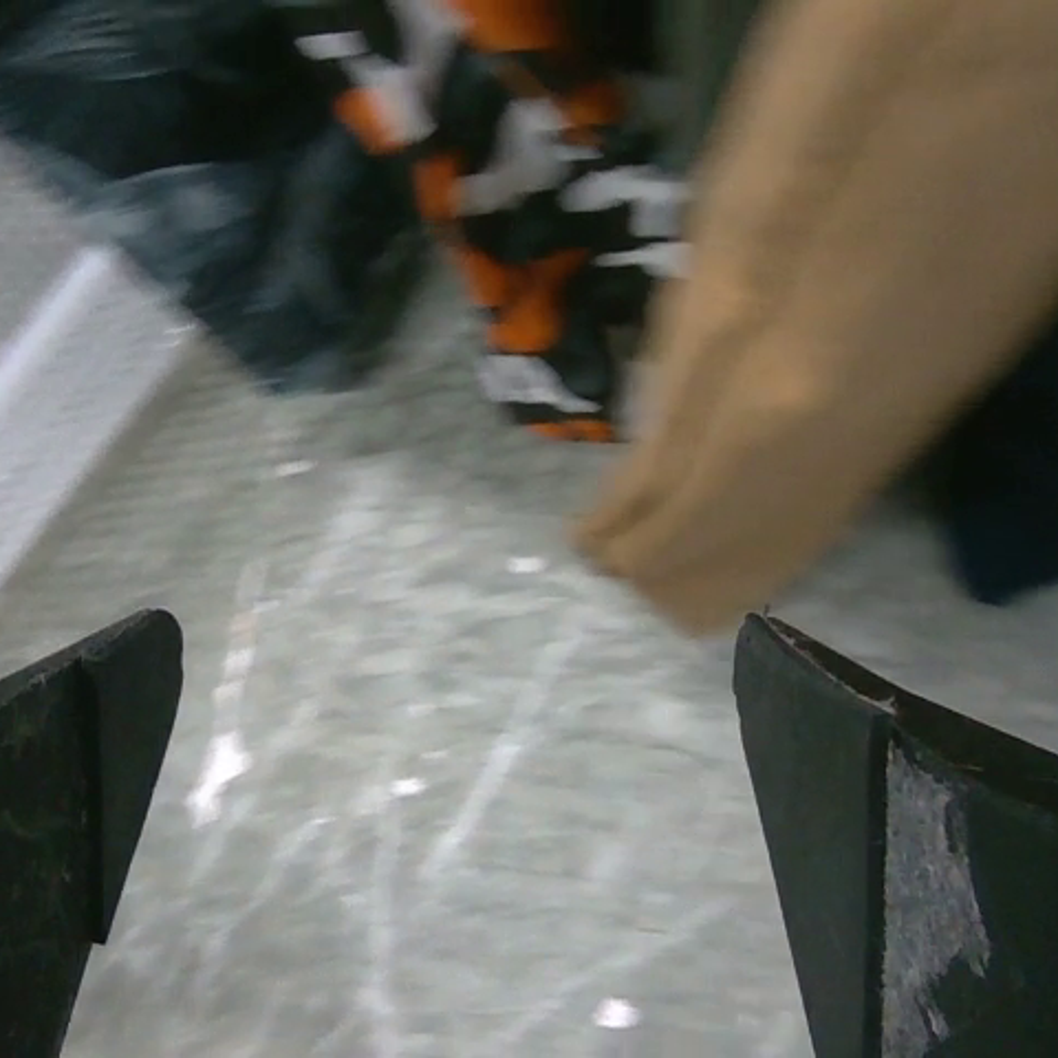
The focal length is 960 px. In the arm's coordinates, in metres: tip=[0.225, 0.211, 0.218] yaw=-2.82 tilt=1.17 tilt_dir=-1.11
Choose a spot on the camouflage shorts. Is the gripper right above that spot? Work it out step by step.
Camouflage shorts: pixel (554, 199)
Going straight down, the gripper lands at: (659, 733)
Gap right in the image ≈ -0.012 m
Gap up in the image ≈ 0.160 m
Image right, in the arm's axes = (cos(yaw), sin(yaw)) = (cos(-2.82), sin(-2.82)) = (-0.949, -0.316)
Image up, in the arm's axes = (-sin(yaw), cos(yaw)) = (0.316, -0.949)
Move = gap right × image right + gap up × image up = -0.012 × (-0.949, -0.316) + 0.160 × (0.316, -0.949) = (0.062, -0.148) m
Target = tip + move = (0.225, 0.211) + (0.062, -0.148) = (0.287, 0.063) m
Distance to move = √(0.062² + (-0.148)²) = 0.160 m
Lined up (within 0.02 m)? 0.160 ≥ 0.02, so no
